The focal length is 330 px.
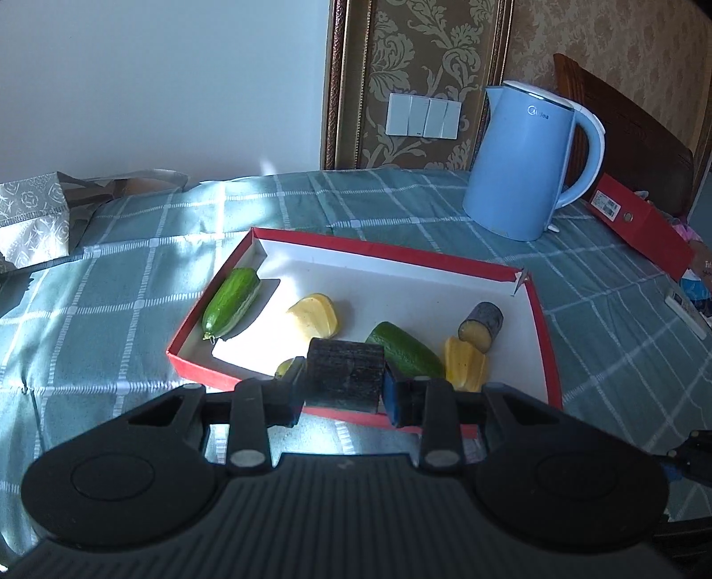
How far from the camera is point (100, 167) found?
1.688 feet

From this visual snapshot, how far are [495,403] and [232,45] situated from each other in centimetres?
64.0

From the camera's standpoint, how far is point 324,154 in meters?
0.606

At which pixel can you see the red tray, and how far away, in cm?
(543, 329), 27.3 cm

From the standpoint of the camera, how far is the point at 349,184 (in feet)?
1.781

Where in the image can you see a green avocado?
(409, 356)

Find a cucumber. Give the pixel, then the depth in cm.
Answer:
(231,301), 27.5 cm

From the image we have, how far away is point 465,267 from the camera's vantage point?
1.133 feet

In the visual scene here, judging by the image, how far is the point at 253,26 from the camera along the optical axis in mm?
443

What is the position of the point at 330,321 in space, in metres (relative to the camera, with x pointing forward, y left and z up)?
(0.275, 0.012, -0.032)

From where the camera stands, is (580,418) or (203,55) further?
(203,55)

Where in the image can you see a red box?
(641, 225)

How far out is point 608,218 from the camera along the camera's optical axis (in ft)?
1.742

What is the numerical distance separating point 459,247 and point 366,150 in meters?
0.326

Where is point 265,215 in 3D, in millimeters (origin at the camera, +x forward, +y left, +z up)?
(446, 110, 94)

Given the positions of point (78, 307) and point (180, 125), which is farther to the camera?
point (180, 125)

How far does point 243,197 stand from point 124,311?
0.256 meters

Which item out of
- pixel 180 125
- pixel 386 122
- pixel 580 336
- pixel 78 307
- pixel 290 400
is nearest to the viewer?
pixel 290 400

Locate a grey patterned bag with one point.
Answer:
[31,218]

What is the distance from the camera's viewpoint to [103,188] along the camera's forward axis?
0.422 metres

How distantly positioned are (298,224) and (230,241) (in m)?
0.093

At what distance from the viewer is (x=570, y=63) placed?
601 millimetres

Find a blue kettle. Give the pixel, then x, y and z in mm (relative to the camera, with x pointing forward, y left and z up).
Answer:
(524, 162), at (405, -258, 173)
